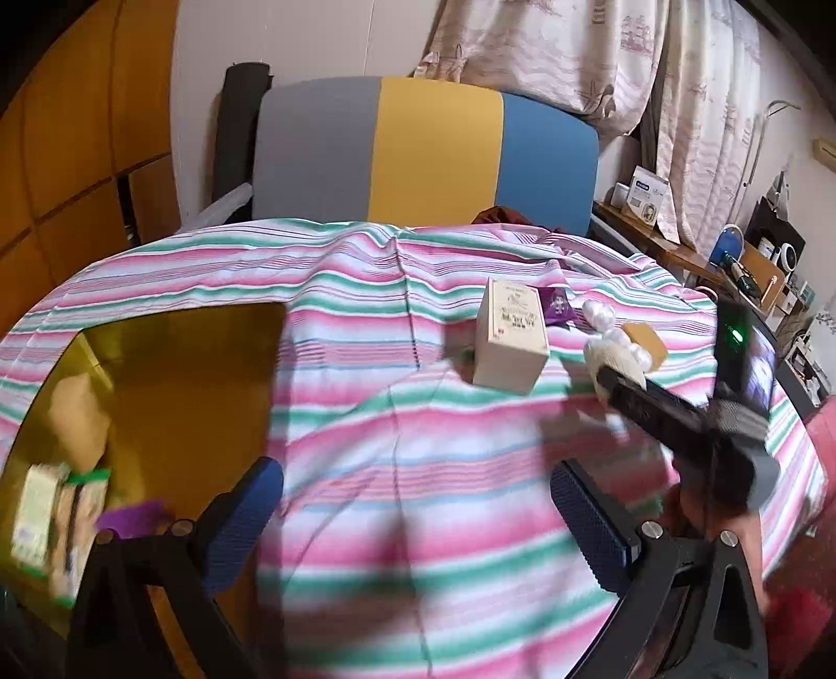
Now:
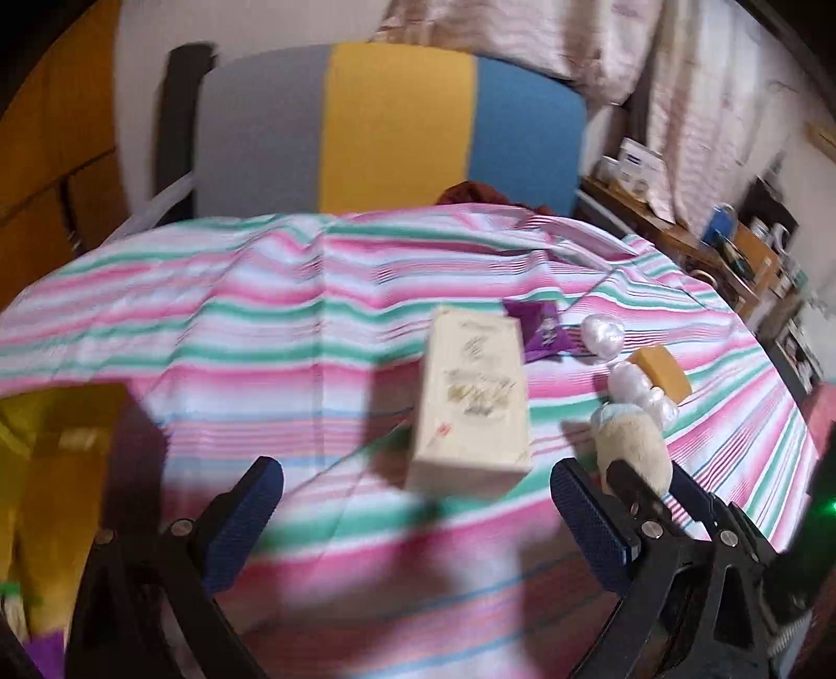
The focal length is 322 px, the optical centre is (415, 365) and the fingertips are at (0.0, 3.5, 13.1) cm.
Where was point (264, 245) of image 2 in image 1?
[353, 241]
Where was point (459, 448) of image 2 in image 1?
[510, 339]
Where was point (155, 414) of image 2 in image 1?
[285, 339]
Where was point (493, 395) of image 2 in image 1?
[526, 320]
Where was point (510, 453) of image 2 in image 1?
[537, 345]
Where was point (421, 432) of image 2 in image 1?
[489, 331]
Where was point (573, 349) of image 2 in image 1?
[577, 320]
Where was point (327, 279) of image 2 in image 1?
[405, 267]
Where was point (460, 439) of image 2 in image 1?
[510, 336]
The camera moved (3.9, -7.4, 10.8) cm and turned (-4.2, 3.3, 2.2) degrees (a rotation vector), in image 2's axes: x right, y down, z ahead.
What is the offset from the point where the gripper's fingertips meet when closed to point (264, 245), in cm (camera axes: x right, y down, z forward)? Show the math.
Match in image 1: (353, 241)
Lens distortion: too large to triangulate
Depth: about 28.3 cm
Right of the camera: about -15.3 cm
Down from the camera: about -12.1 cm
Offset = (right, down, depth) - fingertips = (-15.3, -12.1, 28.3) - (0.0, 3.5, 13.1) = (-15.3, -15.6, 15.2) cm
Between the fingers? no
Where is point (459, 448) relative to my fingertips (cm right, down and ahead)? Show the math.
Match in image 1: (510, 339)
Lens distortion: small
Corrected for the turn = (510, 339) rotated by (4.2, -3.3, -2.2) degrees = (489, 312)
Shift in y = 312 - 448 = -136 px
Pixels from centre = 312 - 365 = -53 px
Depth = (focal length * move down - pixels from centre * move ahead) / shift = (322 * (-7.4) - (-53) * 10.8) / (-136) = (-2382.8 - (-572.4)) / (-136) = -1810.4 / (-136) = 13.3 cm
Right of the camera: about 1.9 cm
Down from the camera: about 3.6 cm
Offset = (right, down, depth) - fingertips = (1.9, 3.6, 13.3) - (0.0, 3.5, 13.1) = (1.9, 0.1, 0.2) cm
Between the fingers? yes
